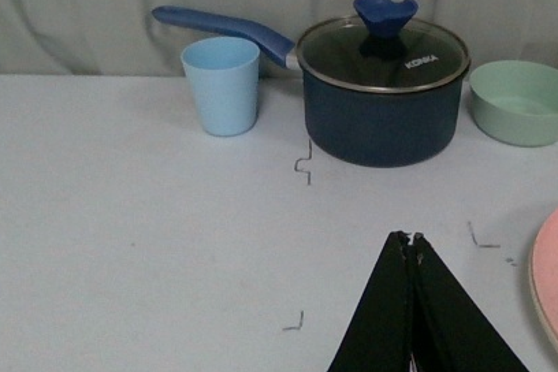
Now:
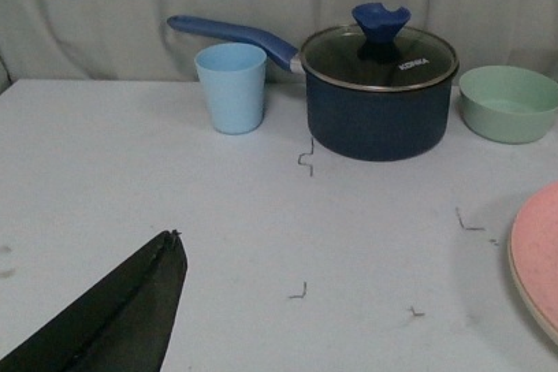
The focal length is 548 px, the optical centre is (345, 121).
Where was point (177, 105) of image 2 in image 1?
[164, 104]
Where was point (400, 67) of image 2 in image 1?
[406, 65]
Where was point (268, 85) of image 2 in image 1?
[262, 81]
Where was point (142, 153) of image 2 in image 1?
[125, 159]
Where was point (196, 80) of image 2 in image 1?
[184, 76]
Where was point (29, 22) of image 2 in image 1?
[2, 14]
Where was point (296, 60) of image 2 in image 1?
[292, 56]
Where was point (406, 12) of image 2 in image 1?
[413, 4]
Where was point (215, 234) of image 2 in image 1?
[202, 253]
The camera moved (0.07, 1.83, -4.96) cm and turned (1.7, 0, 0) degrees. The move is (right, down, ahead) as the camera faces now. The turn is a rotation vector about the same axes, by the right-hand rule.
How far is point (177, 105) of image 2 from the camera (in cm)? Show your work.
Match in image 1: (164, 104)
Lens distortion: small
Without the rotation = (164, 104) rotated by (-1.7, 0, 0) degrees = (164, 120)
Disparity in y = 120 - 105 = 15 px
Pixels from centre = 120 - 121 = -1 px
Depth = (focal length * move down - pixels from centre * move ahead) / disparity = (548 * 1.83 - (-1) * (-4.96)) / 15 = (1002.84 - 4.96) / 15 = 997.88 / 15 = 66.5 cm
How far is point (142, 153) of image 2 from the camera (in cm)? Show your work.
Match in image 1: (125, 159)
Lens distortion: small
Without the rotation = (125, 159) rotated by (-1.7, 0, 0) degrees = (124, 175)
Disparity in y = 175 - 153 = 22 px
Pixels from centre = 175 - 121 = 54 px
Depth = (focal length * move down - pixels from centre * move ahead) / disparity = (548 * 1.83 - 54 * (-4.96)) / 22 = (1002.84 - (-267.84)) / 22 = 1270.68 / 22 = 57.8 cm
